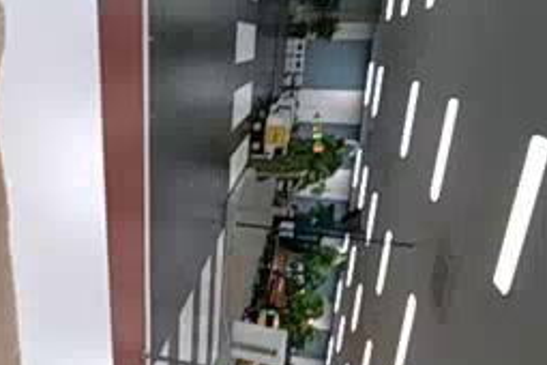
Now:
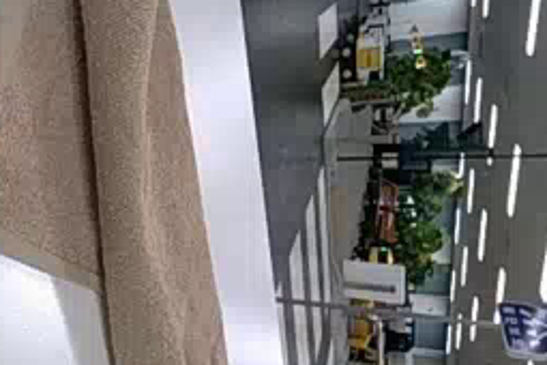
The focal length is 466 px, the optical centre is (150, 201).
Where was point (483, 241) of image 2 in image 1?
[357, 313]
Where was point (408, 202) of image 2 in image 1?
[299, 270]
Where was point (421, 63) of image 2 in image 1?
[319, 147]
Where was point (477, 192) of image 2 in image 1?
[356, 267]
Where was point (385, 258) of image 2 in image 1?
[271, 322]
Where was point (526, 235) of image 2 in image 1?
[389, 312]
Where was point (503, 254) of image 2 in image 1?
[370, 327]
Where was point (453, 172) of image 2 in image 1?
[339, 247]
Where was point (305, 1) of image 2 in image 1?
[223, 76]
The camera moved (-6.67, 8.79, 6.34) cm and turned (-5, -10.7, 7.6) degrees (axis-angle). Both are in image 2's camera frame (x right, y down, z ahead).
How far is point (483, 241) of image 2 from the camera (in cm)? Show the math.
Same point in image 1: (357, 313)
Lens distortion: small
Without the rotation = (357, 313) rotated by (5, 10.7, -7.6) degrees = (480, 244)
Shift in x = 480 - 483 = -3 px, too small to triangulate
Depth by eye: about 949.7 cm
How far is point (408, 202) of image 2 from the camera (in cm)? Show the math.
Same point in image 1: (299, 270)
Lens distortion: small
Without the rotation = (299, 270) rotated by (5, 10.7, -7.6) degrees = (406, 205)
Shift in y = 205 - 202 = 3 px, too small to triangulate
Depth by eye: about 1225.9 cm
